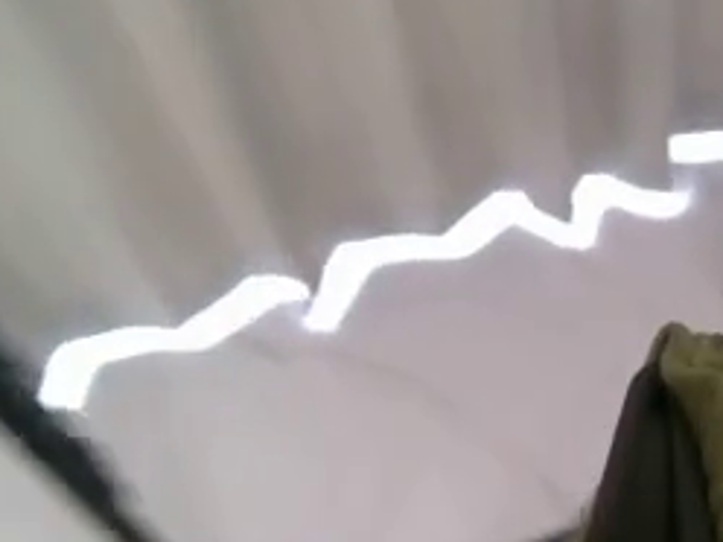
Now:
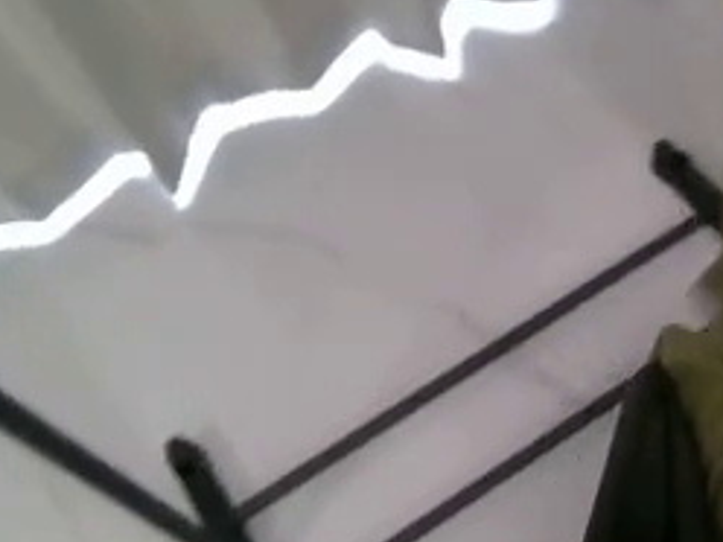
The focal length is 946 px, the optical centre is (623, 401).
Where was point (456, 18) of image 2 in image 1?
[592, 195]
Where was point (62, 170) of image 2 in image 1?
[212, 282]
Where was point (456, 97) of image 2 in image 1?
[582, 269]
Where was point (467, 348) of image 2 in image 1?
[555, 521]
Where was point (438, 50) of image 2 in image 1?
[568, 220]
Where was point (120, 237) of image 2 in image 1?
[263, 355]
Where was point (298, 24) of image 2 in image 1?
[455, 178]
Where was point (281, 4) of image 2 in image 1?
[445, 168]
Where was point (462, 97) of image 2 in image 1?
[588, 270]
